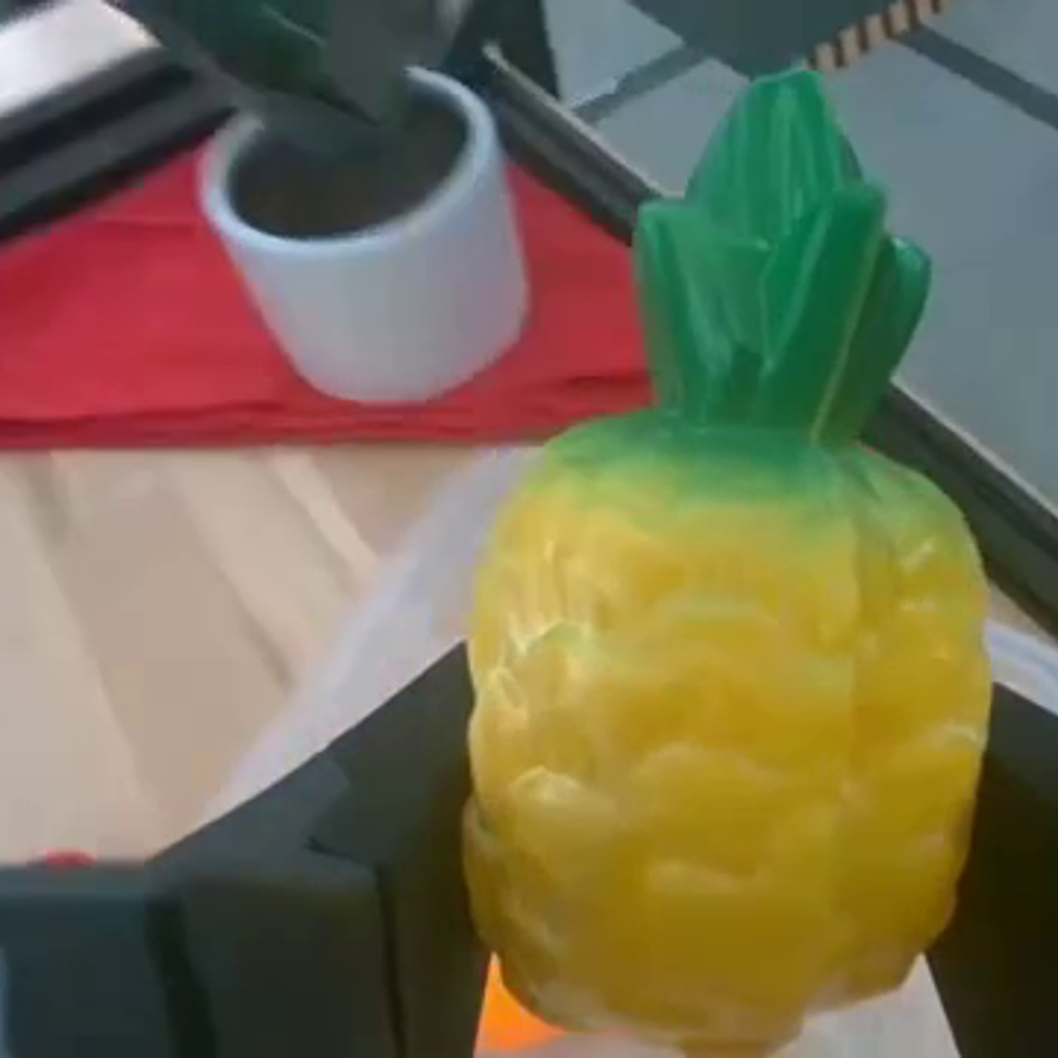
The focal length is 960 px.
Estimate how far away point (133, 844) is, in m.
0.276
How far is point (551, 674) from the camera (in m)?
0.070
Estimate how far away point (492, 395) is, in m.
0.342
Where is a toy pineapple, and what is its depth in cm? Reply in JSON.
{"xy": [724, 747], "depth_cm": 6.6}
